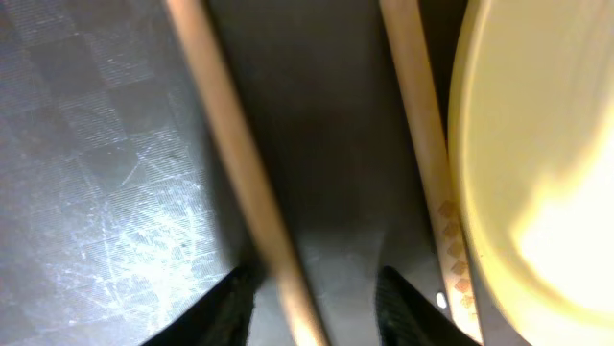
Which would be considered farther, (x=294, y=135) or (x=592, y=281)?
(x=592, y=281)

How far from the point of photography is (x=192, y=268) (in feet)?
0.292

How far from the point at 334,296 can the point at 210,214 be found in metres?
0.046

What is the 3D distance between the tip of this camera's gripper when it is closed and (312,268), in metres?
0.006

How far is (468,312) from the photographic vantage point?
0.330 ft

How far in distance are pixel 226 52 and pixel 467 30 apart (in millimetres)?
57

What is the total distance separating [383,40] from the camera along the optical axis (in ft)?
0.241

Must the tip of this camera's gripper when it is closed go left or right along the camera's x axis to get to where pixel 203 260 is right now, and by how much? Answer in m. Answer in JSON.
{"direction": "left", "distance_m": 0.029}

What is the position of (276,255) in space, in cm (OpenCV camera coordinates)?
(-0.9, 2.3, 8.9)

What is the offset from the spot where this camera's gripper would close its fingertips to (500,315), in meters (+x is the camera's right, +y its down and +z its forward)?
(0.065, 0.014, 0.009)

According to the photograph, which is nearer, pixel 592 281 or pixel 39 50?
pixel 39 50

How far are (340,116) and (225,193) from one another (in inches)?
1.41

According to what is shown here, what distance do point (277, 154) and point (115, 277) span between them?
0.192 feet

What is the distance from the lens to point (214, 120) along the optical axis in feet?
0.248

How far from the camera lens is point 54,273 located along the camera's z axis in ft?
0.281

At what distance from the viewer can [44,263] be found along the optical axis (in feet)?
0.276

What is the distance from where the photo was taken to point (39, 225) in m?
0.080

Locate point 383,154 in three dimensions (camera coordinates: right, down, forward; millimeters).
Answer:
(20, -5, 83)

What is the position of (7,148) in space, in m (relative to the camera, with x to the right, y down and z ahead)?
(-0.072, -0.006, 0.073)

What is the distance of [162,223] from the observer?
0.083 meters

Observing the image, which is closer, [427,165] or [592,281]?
[427,165]

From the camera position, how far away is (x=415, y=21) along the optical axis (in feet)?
0.236

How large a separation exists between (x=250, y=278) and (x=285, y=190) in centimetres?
3.0

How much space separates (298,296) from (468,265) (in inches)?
2.08
